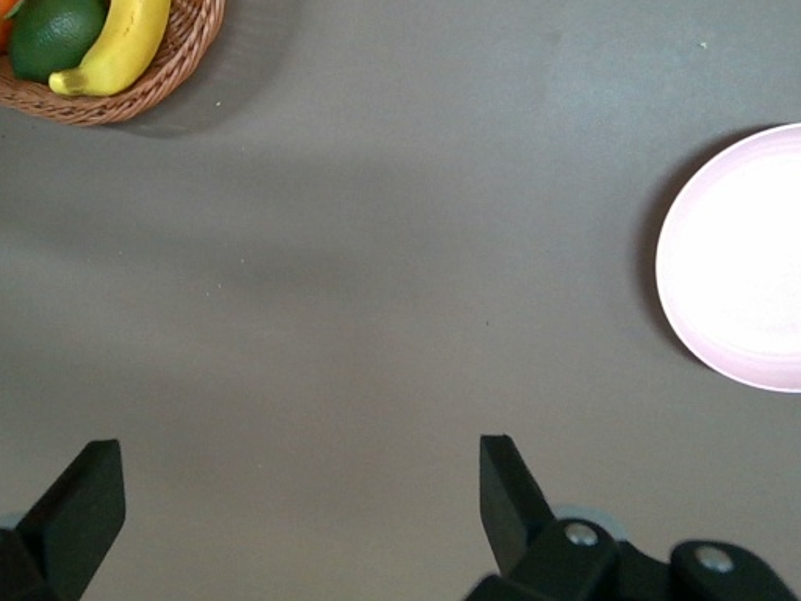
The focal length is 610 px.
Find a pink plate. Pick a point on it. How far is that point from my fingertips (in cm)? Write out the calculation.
Where the fingertips would meet: at (301, 448), depth ≈ 16.4 cm
Pink plate: at (747, 265), depth ≈ 44.4 cm
Ahead = object depth − fingertip depth = 44.4 − 16.4 = 28.0 cm
Right of the fingertips ≈ 31.1 cm
Down from the fingertips ≈ -3.2 cm
Distance = √(ahead² + right² + down²) = √(28.0² + 31.1² + (-3.2)²) = 42.0 cm
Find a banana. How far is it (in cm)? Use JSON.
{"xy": [124, 49], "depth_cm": 44.5}
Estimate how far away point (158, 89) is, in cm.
44.4
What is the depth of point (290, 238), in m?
0.516
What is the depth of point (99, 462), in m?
0.135
